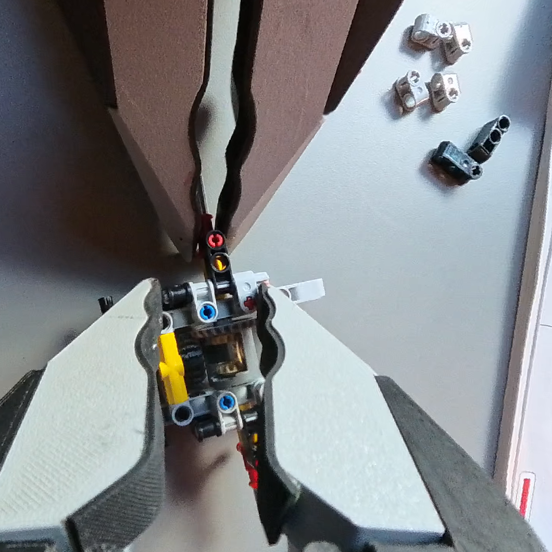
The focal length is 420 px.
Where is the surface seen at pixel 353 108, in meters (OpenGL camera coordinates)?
(0.031, 0.072, -0.204)

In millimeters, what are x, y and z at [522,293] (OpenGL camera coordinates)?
(118, -12, -231)

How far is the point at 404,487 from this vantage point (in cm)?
7.0

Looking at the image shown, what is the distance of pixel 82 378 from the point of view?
3.30 inches

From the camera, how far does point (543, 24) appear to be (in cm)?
24.9

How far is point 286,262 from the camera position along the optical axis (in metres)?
0.185

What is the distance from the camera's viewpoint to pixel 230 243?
15.5 cm

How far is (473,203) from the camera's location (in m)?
0.225

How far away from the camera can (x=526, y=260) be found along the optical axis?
0.768 feet

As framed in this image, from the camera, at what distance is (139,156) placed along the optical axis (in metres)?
0.127

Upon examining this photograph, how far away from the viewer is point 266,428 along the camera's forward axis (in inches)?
3.06

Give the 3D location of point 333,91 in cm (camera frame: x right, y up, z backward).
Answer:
(1.4, 5.0, -13.0)
